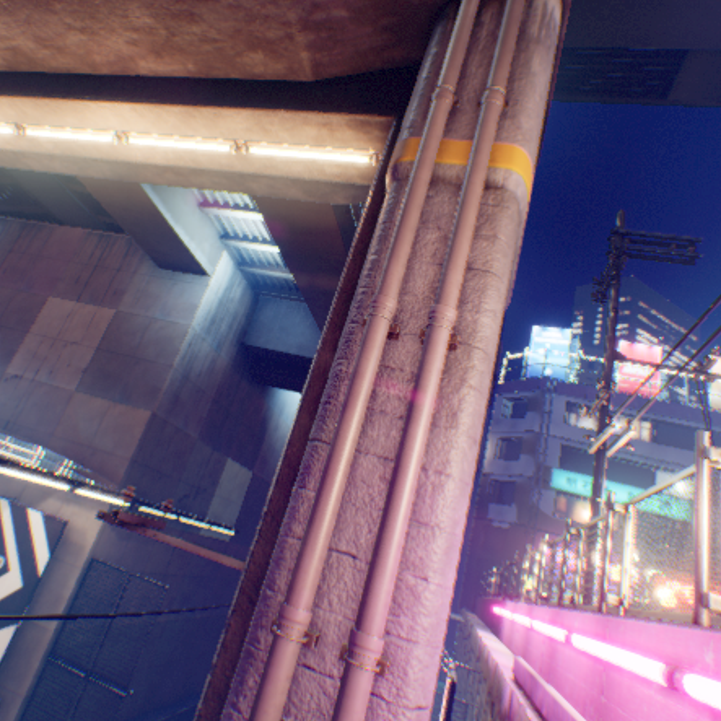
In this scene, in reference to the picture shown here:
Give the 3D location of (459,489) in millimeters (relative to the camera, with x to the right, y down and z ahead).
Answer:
(798, 1027, 4411)

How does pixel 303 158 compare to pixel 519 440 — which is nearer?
pixel 303 158

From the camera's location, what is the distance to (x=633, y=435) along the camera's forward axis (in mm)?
35749

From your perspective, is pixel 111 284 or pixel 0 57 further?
pixel 111 284

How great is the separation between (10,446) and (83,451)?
2.87 m

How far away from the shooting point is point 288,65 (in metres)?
7.41

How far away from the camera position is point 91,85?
335 inches

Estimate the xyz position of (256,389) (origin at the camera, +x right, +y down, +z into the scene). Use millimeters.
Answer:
(-4582, 1198, 22678)

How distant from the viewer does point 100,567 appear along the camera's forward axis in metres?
14.4

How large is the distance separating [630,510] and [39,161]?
13700 millimetres

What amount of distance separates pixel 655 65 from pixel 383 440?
2911 centimetres

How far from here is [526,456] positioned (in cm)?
3574

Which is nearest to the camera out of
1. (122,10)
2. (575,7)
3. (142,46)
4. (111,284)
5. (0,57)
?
(122,10)

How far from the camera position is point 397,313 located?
499 cm

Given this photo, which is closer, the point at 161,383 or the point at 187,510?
the point at 161,383

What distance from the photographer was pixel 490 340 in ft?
16.1

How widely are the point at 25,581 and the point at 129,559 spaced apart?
10.5 ft

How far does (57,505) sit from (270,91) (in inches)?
528

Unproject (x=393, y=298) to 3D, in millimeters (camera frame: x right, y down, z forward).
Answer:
(283, -570, 4659)

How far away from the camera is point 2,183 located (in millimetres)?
18164

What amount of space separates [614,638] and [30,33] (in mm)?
11272

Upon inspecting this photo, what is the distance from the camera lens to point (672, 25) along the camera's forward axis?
21.5 metres

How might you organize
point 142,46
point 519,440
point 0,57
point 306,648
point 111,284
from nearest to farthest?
point 306,648 < point 142,46 < point 0,57 < point 111,284 < point 519,440
